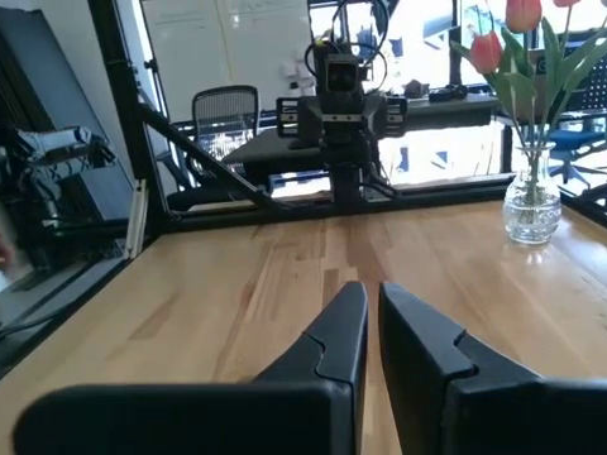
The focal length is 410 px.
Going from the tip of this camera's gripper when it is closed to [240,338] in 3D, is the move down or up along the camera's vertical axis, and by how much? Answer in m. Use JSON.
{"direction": "down", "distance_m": 0.096}

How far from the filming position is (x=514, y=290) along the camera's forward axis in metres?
0.441

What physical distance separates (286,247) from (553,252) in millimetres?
382

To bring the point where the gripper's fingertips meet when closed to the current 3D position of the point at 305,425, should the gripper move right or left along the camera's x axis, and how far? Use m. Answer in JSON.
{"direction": "left", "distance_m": 0.019}

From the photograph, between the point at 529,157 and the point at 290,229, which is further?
the point at 290,229

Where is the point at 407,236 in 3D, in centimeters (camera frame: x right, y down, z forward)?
(16.2, 1.5, 62.3)

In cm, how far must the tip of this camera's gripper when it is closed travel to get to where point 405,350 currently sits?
3.2

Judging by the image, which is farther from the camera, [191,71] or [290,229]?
[191,71]

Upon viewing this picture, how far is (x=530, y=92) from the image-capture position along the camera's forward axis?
0.510m

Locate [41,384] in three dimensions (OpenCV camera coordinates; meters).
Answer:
(-0.245, 0.148, 0.404)

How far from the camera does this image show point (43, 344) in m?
0.473

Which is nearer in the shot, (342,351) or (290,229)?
(342,351)

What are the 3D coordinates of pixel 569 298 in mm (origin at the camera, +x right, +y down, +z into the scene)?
(281, 76, 409)

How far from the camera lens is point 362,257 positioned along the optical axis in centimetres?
58.0

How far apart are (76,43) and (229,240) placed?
3.212m

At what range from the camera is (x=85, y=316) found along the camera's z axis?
52.1cm

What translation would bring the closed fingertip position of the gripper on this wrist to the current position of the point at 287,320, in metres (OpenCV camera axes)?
(-0.036, 0.083, 0.342)

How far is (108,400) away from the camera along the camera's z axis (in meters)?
0.036

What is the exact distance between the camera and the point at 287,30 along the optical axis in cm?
307.0

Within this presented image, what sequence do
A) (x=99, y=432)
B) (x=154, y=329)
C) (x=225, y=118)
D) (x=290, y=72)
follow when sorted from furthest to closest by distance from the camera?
1. (x=290, y=72)
2. (x=225, y=118)
3. (x=154, y=329)
4. (x=99, y=432)

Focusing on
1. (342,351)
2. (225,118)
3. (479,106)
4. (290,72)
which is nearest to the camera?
(342,351)

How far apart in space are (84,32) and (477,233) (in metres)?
3.462

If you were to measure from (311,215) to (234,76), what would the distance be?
2732mm

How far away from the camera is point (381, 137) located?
0.575m

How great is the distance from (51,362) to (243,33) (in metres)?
3.097

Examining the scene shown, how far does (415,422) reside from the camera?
7.1 centimetres

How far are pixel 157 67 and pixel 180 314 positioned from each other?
316.0 centimetres
